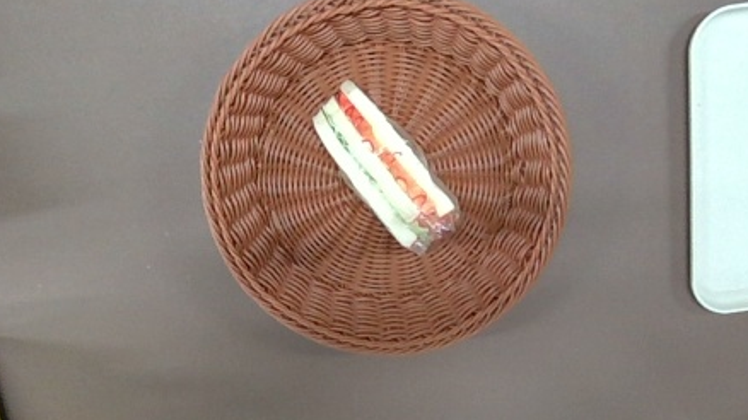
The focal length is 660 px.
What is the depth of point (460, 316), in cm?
57.1
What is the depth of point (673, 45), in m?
0.55
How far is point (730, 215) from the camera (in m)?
0.59
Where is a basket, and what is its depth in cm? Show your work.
Pixel: (444, 70)
Edges: (202, 169), (571, 169)
Size in pixels = 571 - 202 = 369 px
Actual size ≈ 29.0 cm
Depth = focal length · actual size / size in pixels = 660 · 29.0 / 369 = 51.9 cm
